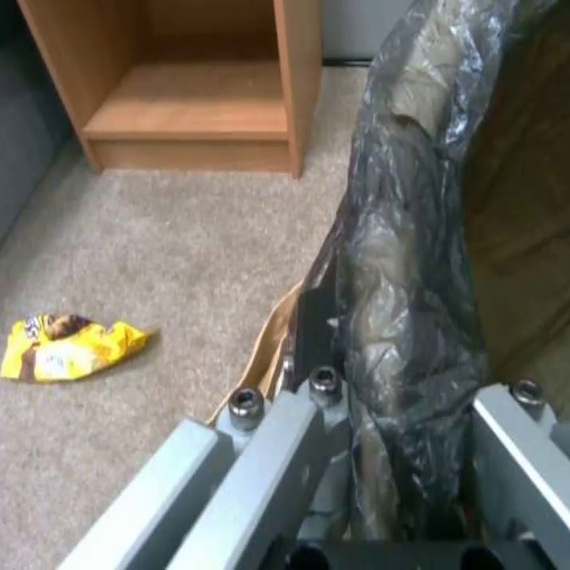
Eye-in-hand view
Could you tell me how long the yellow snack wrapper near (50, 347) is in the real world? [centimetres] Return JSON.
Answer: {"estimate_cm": 17.2}
